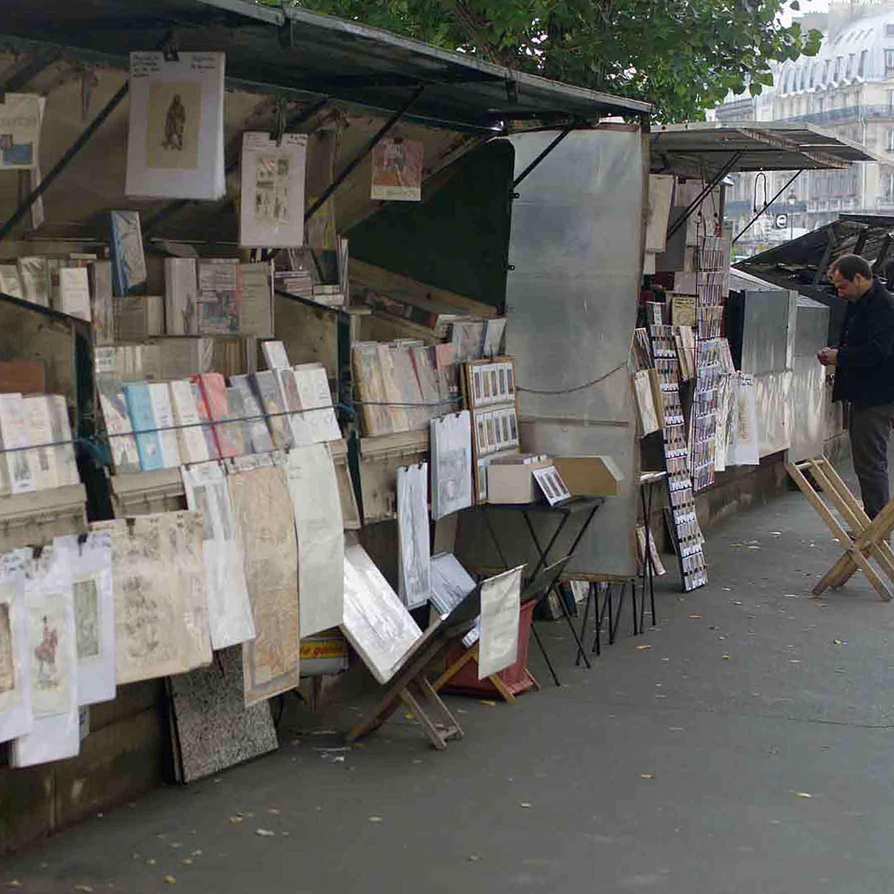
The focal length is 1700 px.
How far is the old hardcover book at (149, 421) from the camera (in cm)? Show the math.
Edges: (144, 383), (159, 469)
Physical size ≈ 30.4 cm
Size in the image = √((159 - 144)² + (469 - 383)²) = 87 px
Depth = focal length × physical size / size in the image = 1700 × 30.4 / 87 = 594.0 cm
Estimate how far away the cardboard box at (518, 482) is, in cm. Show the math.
Edges: (486, 466), (552, 466)
Physical size ≈ 33.0 cm
Size in the image = 552 - 486 = 66 px
Depth = focal length × physical size / size in the image = 1700 × 33.0 / 66 = 850.0 cm
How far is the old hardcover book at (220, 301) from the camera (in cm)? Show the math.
Edges: (218, 258), (217, 335)
Physical size ≈ 31.6 cm
Size in the image = √((218 - 217)² + (335 - 258)²) = 77 px
Depth = focal length × physical size / size in the image = 1700 × 31.6 / 77 = 697.7 cm
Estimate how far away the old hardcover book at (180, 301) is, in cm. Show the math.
Edges: (180, 257), (181, 335)
Physical size ≈ 31.6 cm
Size in the image = √((181 - 180)² + (335 - 257)²) = 78 px
Depth = focal length × physical size / size in the image = 1700 × 31.6 / 78 = 688.7 cm
